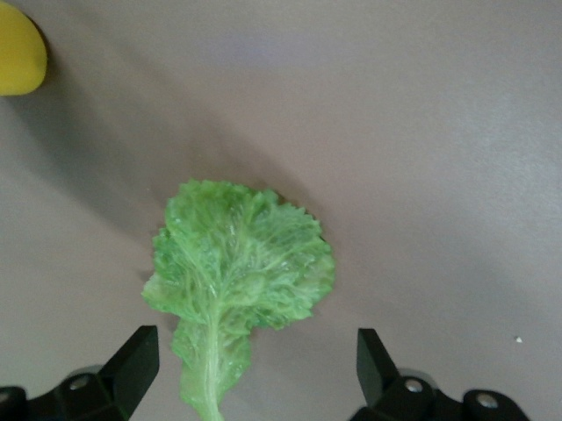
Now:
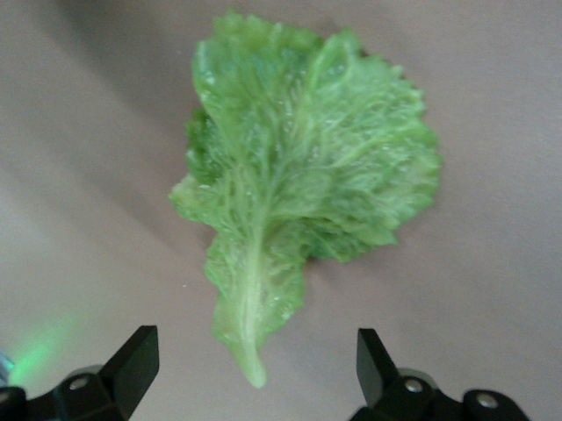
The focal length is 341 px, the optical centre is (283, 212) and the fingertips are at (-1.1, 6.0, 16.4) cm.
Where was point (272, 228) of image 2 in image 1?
[224, 312]
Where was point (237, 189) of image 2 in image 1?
[196, 284]
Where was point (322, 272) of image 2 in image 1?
[263, 336]
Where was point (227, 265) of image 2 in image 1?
[191, 342]
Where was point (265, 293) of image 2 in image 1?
[221, 360]
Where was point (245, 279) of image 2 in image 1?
[207, 353]
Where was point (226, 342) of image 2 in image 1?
[193, 403]
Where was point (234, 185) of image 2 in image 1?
[193, 281]
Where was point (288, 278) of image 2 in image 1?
[238, 346]
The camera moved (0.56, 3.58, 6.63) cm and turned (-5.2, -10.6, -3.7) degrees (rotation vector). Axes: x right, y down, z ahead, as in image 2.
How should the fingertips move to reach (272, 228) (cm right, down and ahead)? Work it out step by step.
In image 1: (224, 312)
Lens distortion: small
With the camera's turn undone = (224, 312) rotated by (5.2, 10.6, 3.7) degrees = (283, 276)
Disparity in y = 276 - 228 = 48 px
Pixels from centre = 276 - 212 = 64 px
Depth = (focal length * move down - pixels from centre * move ahead) / disparity = (341 * 3.58 - 64 * 6.63) / 48 = (1220.78 - 424.32) / 48 = 796.46 / 48 = 16.6 cm
Right of the camera = (x - centre x) * depth / focal length = (272 - 283) * 16.6 / 341 = -0.5 cm
Down from the camera = (y - centre y) * depth / focal length = (228 - 212) * 16.6 / 341 = 0.8 cm
Offset = (right, down, depth) - fingertips = (-0.5, 0.8, 16.6) - (-1.1, 6.0, 16.4) = (0.6, -5.2, 0.2) cm
Would the fingertips close on that exact spot? no
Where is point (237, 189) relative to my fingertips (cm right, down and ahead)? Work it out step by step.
In image 1: (196, 284)
Lens distortion: small
With the camera's turn undone = (196, 284) rotated by (5.2, 10.6, 3.7) degrees = (258, 247)
Disparity in y = 247 - 189 = 58 px
Pixels from centre = 247 - 212 = 35 px
Depth = (focal length * move down - pixels from centre * move ahead) / disparity = (341 * 3.58 - 35 * 6.63) / 58 = (1220.78 - 232.05) / 58 = 988.73 / 58 = 17.0 cm
Right of the camera = (x - centre x) * depth / focal length = (237 - 283) * 17.0 / 341 = -2.3 cm
Down from the camera = (y - centre y) * depth / focal length = (189 - 212) * 17.0 / 341 = -1.1 cm
Offset = (right, down, depth) - fingertips = (-2.3, -1.1, 17.0) - (-1.1, 6.0, 16.4) = (-1.2, -7.1, 0.6) cm
Would the fingertips close on that exact spot? no
